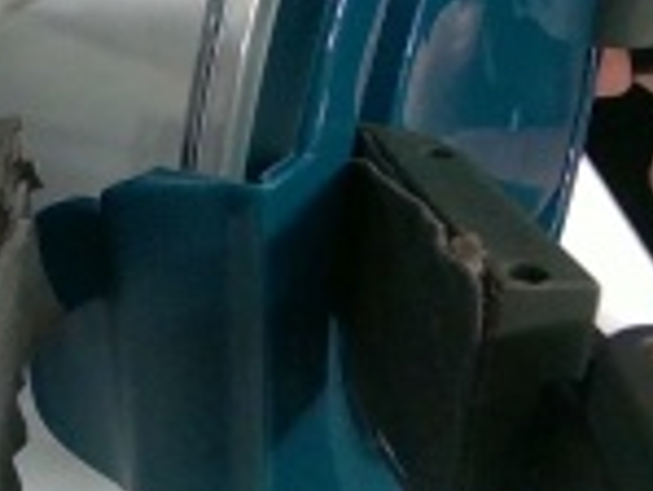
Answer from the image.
**Can you tell how far the spot at (558, 444) is from the camera in cm?**
about 8.2 centimetres

**How far from the camera would you say the spot at (466, 379) is in cm?**
about 8.1 centimetres

**Has the spot at (225, 24) got more than 20 centimetres of space between it and the camera?**
no

**Find the distance between the spot at (89, 409) and the camera. Answer in cm.**
about 12.8 centimetres

**Where along the depth axis is the spot at (348, 2), counting from the camera in cm?**
about 9.5 centimetres

**I'd like to know the distance between the spot at (89, 409) and the spot at (457, 208). Answer in cm.**
about 6.3 centimetres

**does the spot at (457, 208) sit further than 4 centimetres away from the lens**
yes

**Can you measure the spot at (348, 6) to the spot at (558, 444) in cm?**
about 4.4 centimetres

